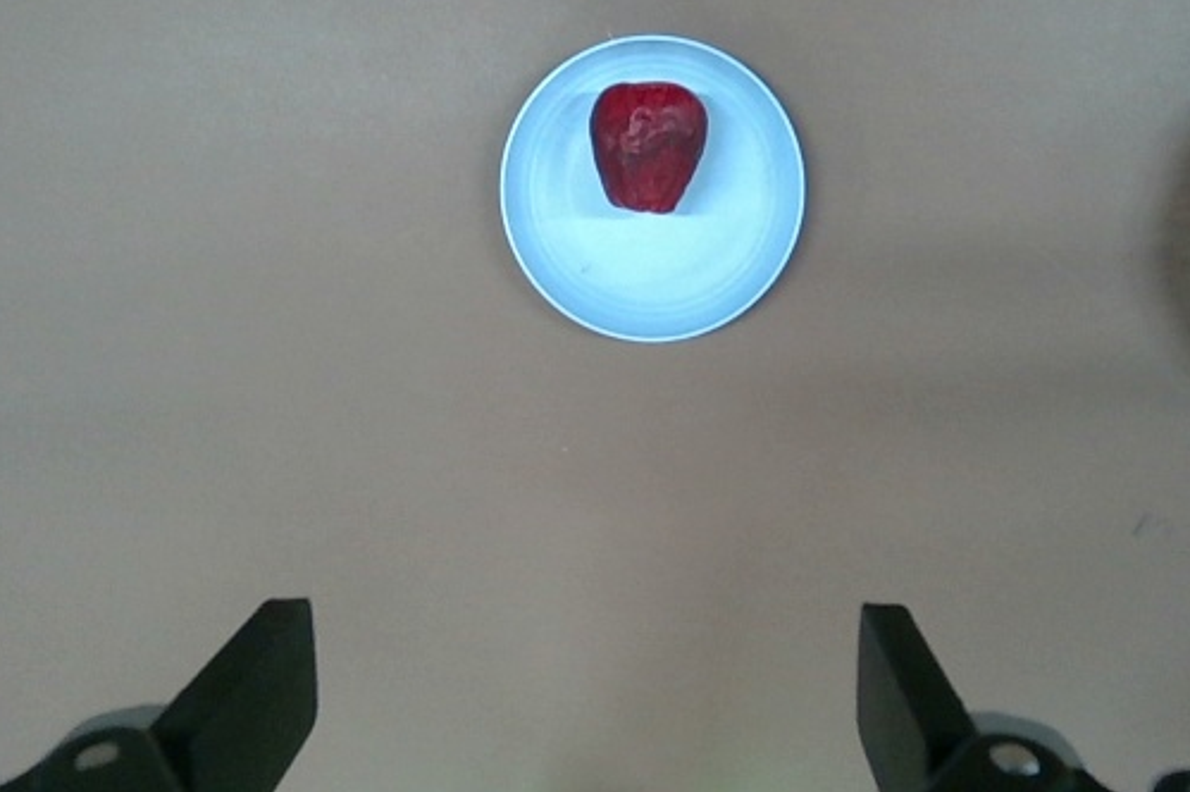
The real-world width of the apple is close to 67 mm.
The true width of the blue plate is 203 mm.
The apple sits 554 mm from the camera.
